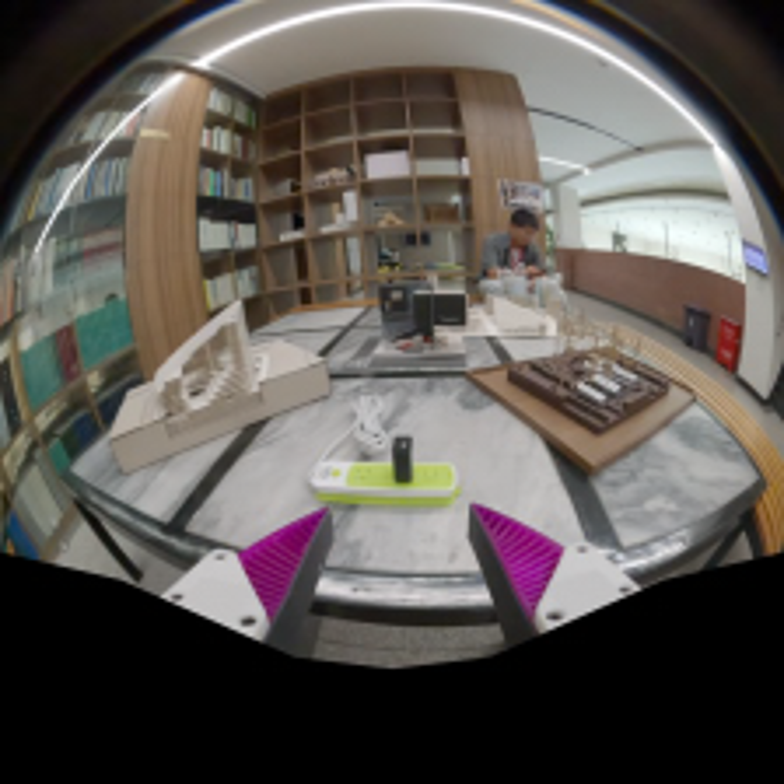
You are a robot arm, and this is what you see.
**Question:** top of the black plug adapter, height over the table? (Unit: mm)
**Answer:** around 88 mm

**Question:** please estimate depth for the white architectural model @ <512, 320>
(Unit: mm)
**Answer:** around 1220 mm

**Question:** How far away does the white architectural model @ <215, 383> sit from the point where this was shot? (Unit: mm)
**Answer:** around 588 mm

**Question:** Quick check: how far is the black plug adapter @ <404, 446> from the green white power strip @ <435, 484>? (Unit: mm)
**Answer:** around 69 mm

